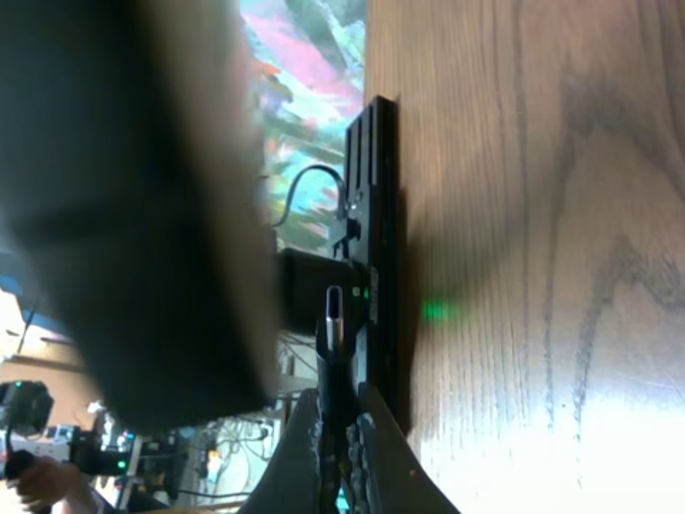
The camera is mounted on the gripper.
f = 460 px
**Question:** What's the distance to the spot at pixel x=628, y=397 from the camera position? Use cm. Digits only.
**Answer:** 19.2

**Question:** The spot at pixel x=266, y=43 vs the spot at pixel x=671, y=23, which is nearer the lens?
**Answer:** spot at pixel x=671, y=23

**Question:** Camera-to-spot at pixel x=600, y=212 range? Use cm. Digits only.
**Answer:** 22.3

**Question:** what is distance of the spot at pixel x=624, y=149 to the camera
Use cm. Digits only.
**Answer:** 22.1

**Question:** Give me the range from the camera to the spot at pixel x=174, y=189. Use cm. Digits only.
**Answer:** 6.9

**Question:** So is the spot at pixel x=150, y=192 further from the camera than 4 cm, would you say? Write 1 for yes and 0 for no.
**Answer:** 1

